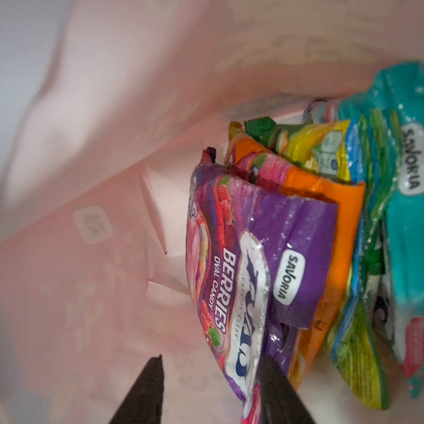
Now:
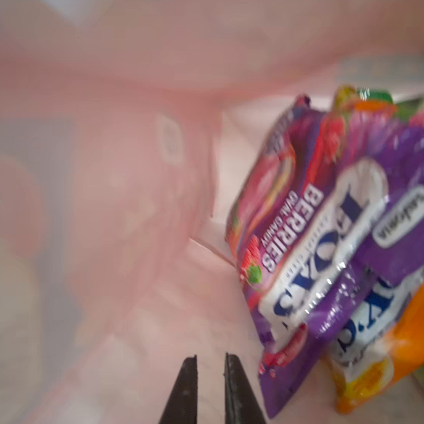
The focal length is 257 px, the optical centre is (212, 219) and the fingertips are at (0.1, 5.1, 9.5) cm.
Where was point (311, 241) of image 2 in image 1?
[240, 300]
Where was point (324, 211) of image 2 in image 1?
[240, 271]
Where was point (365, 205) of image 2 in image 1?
[257, 272]
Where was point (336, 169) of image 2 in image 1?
[236, 233]
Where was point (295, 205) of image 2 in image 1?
[221, 267]
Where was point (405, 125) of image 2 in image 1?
[262, 194]
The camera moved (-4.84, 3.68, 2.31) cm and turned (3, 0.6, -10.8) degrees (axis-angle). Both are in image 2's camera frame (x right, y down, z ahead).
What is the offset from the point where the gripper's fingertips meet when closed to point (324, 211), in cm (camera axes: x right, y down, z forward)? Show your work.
In image 1: (240, 271)
Lens distortion: small
Without the rotation = (240, 271) rotated by (-3, -0.6, 10.8) degrees = (226, 289)
Parallax in x = 226 − 324 = -98 px
Pixels from centre = 226 − 212 = 14 px
Depth = (focal length × move right − pixels from centre × move ahead) / parallax = (257 × (-4.84) − 14 × 2.31) / (-98) = (-1243.88 − 32.34) / (-98) = -1276.22 / (-98) = 13.0 cm
Right of the camera = (x − centre x) × depth / focal length = (324 − 212) × 13.0 / 257 = 5.7 cm
Down from the camera = (y − centre y) × depth / focal length = (211 − 219) × 13.0 / 257 = -0.4 cm
From the fingertips = (right, down, depth) − fingertips = (5.7, -0.4, 13.0) − (0.1, 5.1, 9.5) = (5.6, -5.5, 3.5) cm
Would closing now pinch that exact spot? no
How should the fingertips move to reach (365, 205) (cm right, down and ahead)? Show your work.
In image 1: (257, 272)
Lens distortion: small
Without the rotation = (257, 272) rotated by (-3, -0.6, 10.8) degrees = (243, 293)
Parallax in x = 243 − 365 = -122 px
Pixels from centre = 243 − 212 = 31 px
Depth = (focal length × move right − pixels from centre × move ahead) / parallax = (257 × (-4.84) − 31 × 2.31) / (-122) = (-1243.88 − 71.61) / (-122) = -1315.49 / (-122) = 10.8 cm
Right of the camera = (x − centre x) × depth / focal length = (365 − 212) × 10.8 / 257 = 6.4 cm
Down from the camera = (y − centre y) × depth / focal length = (205 − 219) × 10.8 / 257 = -0.6 cm
From the fingertips = (right, down, depth) − fingertips = (6.4, -0.6, 10.8) − (0.1, 5.1, 9.5) = (6.3, -5.7, 1.3) cm
Would closing now pinch that exact spot? no
